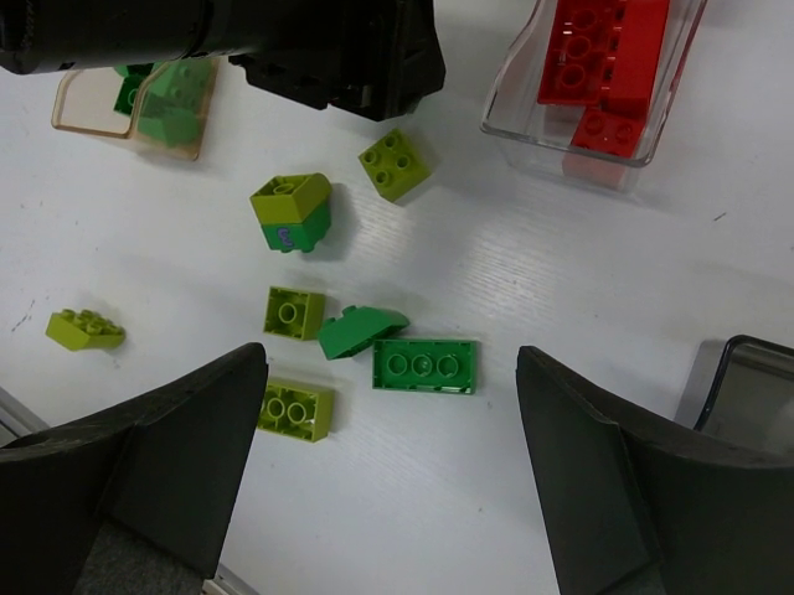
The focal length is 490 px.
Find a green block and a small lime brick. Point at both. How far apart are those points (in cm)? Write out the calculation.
Green block: pixel (395, 167), depth ~ 29.8 cm
Small lime brick: pixel (76, 331), depth ~ 37.1 cm
Gap in the image plane ~ 26.9 cm
Depth gap = 37.1 - 29.8 = 7.3 cm
Distance = sqrt(gap in the image plane**2 + depth gap**2) = sqrt(26.9**2 + 7.3**2) = 27.9 cm
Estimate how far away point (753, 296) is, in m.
0.246
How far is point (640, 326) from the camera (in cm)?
26.4
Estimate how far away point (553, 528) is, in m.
0.112
